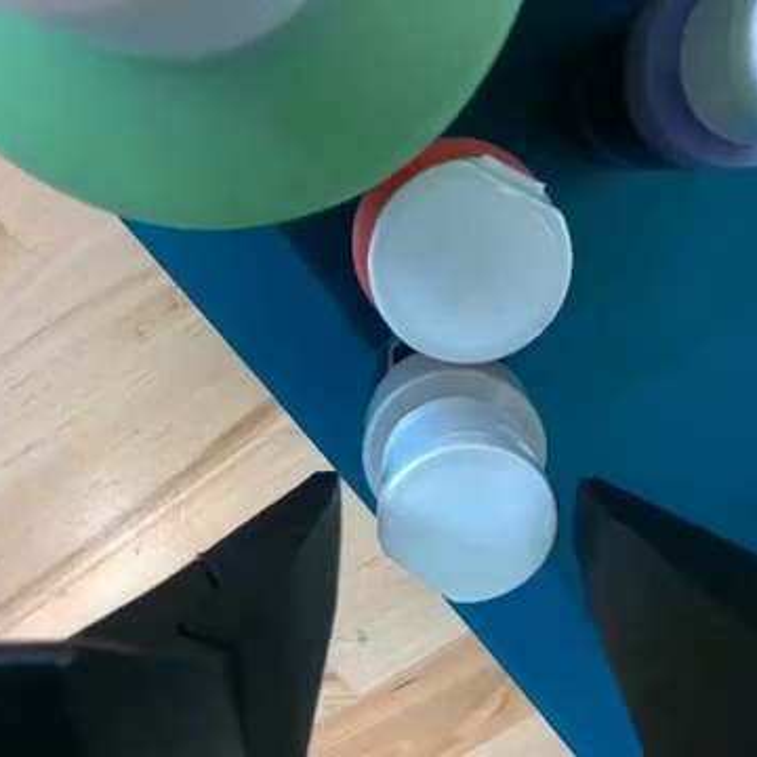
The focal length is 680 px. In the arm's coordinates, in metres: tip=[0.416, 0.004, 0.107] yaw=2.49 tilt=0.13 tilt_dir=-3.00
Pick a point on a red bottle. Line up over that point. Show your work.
Red bottle: at (465, 249)
Where the gripper would land: (460, 502)
Error right in the picture ≈ -0.002 m
Error up in the picture ≈ 0.041 m
Picture right, in the arm's axes = (cos(yaw), sin(yaw)) = (cos(2.49), sin(2.49)) = (-0.795, 0.606)
Picture up, in the arm's axes = (-sin(yaw), cos(yaw)) = (-0.606, -0.795)
Move = error right × picture right + error up × picture up = -0.002 × (-0.795, 0.606) + 0.041 × (-0.606, -0.795) = (-0.023, -0.034) m
New position = tip + move = (0.416, 0.004) + (-0.023, -0.034) = (0.393, -0.030) m
Distance to move = √((-0.023)² + (-0.034)²) = 0.041 m
Lined up to begin with (within 0.02 m)? 0.041 ≥ 0.02, so no
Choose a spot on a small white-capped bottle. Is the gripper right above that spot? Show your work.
Small white-capped bottle: at (457, 482)
Where the gripper would land: (460, 502)
Error right in the picture ≈ -0.002 m
Error up in the picture ≈ 0.007 m
Picture right, in the arm's axes = (cos(yaw), sin(yaw)) = (cos(2.49), sin(2.49)) = (-0.795, 0.606)
Picture up, in the arm's axes = (-sin(yaw), cos(yaw)) = (-0.606, -0.795)
Move = error right × picture right + error up × picture up = -0.002 × (-0.795, 0.606) + 0.007 × (-0.606, -0.795) = (-0.003, -0.007) m
New position = tip + move = (0.416, 0.004) + (-0.003, -0.007) = (0.413, -0.003) m
Distance to move = √((-0.003)² + (-0.007)²) = 0.008 m
Lined up (within 0.02 m)? 0.008 < 0.02, so yes
